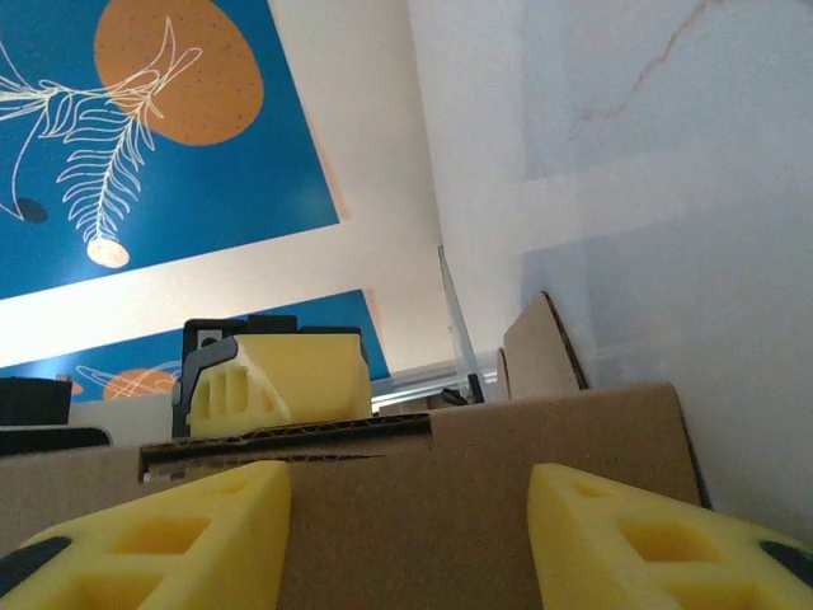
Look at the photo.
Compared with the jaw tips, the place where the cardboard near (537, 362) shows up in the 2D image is higher.
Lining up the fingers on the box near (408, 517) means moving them 0.0 cm to the left and 0.5 cm down.
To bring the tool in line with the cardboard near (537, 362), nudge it right.
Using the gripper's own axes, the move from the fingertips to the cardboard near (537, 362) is 5.4 cm to the right, 4.4 cm down and 10.9 cm forward.
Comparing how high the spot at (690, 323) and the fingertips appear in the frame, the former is higher.
